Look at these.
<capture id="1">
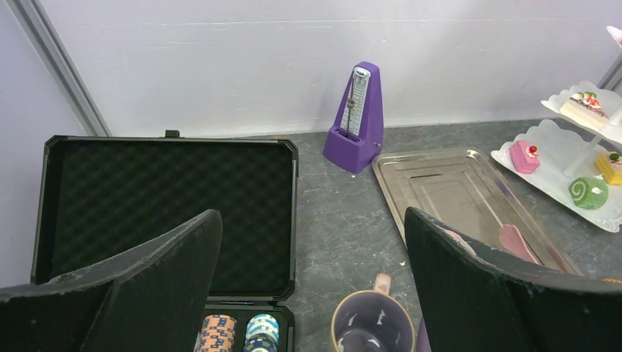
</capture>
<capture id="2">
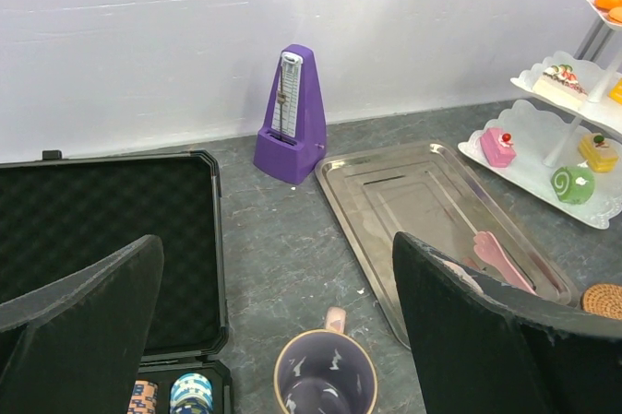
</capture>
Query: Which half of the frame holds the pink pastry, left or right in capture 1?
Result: Right.
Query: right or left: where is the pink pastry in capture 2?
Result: Right.
